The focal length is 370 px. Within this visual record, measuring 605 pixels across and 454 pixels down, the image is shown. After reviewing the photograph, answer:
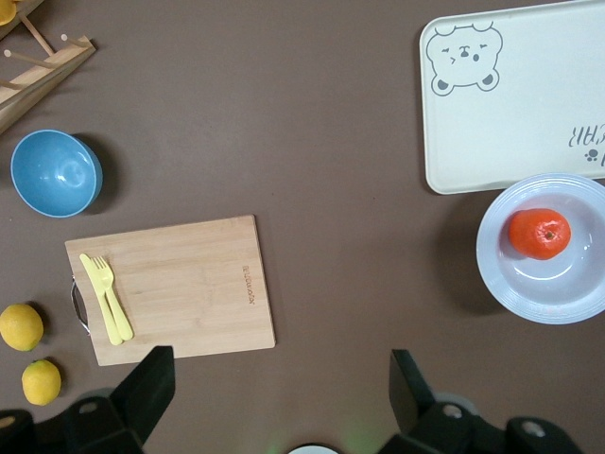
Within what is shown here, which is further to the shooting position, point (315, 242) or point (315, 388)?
point (315, 388)

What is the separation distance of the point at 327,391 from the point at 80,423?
634 millimetres

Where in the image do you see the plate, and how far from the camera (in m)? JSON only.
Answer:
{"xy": [529, 278], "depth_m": 0.618}

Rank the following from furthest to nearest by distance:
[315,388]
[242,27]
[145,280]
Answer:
[315,388] → [145,280] → [242,27]

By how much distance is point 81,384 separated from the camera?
689mm

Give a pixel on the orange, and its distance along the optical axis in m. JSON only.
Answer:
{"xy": [539, 234], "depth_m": 0.544}

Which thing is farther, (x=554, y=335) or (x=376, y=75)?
(x=554, y=335)

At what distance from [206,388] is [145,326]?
163 millimetres

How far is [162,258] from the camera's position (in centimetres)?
62.3

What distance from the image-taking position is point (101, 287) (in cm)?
63.0

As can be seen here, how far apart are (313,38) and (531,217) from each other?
1.421 feet

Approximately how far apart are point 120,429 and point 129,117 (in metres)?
0.603

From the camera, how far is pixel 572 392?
0.663 m

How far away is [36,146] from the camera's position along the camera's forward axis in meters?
0.567

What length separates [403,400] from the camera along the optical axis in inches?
5.05

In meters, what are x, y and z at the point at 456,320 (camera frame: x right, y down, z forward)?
(0.266, 0.157, 0.644)

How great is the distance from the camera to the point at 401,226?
61.5 centimetres

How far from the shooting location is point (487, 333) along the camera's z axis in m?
0.648

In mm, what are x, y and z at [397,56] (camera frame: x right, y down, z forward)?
(143, -271, 564)
